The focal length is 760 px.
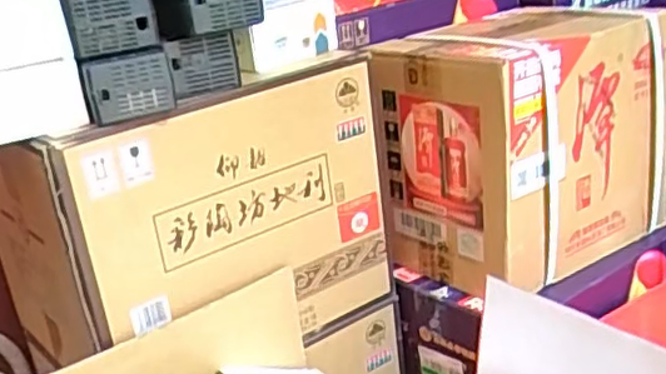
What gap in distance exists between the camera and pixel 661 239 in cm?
100.5

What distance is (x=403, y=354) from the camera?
1.01m

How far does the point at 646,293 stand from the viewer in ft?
3.17

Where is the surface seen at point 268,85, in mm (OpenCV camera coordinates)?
(-68, -106, 795)

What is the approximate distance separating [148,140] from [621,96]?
1.816 feet

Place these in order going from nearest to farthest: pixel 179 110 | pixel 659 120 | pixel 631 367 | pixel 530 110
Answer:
pixel 631 367 → pixel 179 110 → pixel 530 110 → pixel 659 120

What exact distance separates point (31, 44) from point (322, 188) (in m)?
0.35

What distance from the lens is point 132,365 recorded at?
2.388 ft

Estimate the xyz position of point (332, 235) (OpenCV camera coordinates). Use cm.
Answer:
(-0.1, 5.8, 89.3)

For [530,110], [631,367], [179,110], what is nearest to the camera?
[631,367]

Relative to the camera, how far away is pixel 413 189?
95.0 cm

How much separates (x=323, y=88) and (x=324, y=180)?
0.11 metres

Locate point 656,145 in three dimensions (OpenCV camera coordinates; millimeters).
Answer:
(406, -51, 973)

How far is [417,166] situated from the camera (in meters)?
0.93

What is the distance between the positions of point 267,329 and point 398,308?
0.22 meters

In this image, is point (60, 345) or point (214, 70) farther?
point (60, 345)

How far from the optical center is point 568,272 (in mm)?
934

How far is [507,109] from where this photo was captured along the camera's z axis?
0.81 m

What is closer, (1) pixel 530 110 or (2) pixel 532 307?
(2) pixel 532 307

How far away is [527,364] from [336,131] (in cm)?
32.3

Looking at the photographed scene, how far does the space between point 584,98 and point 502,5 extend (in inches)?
11.35

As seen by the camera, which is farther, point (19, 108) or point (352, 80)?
point (352, 80)

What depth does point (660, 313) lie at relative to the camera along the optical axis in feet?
3.10
